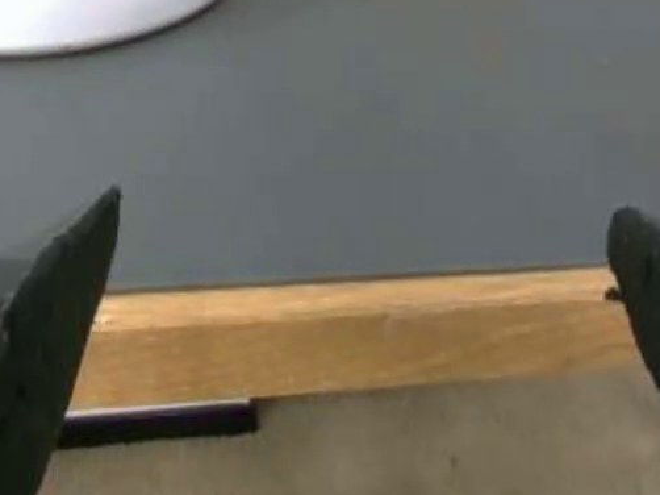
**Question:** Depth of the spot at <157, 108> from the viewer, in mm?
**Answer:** From where the picture was taken, the spot at <157, 108> is about 224mm away.

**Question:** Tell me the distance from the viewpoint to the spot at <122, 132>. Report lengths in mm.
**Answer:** Along the camera's viewing axis, the spot at <122, 132> is 212mm out.

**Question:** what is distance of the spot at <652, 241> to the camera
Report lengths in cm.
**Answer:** The distance between the lens and the spot at <652, 241> is 11.1cm.

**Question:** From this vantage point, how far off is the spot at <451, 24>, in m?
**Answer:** From where the picture was taken, the spot at <451, 24> is about 0.293m away.

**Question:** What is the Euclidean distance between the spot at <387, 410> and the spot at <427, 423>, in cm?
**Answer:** A string stretched from the spot at <387, 410> to the spot at <427, 423> would measure 7.6cm.

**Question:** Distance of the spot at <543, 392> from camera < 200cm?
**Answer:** yep

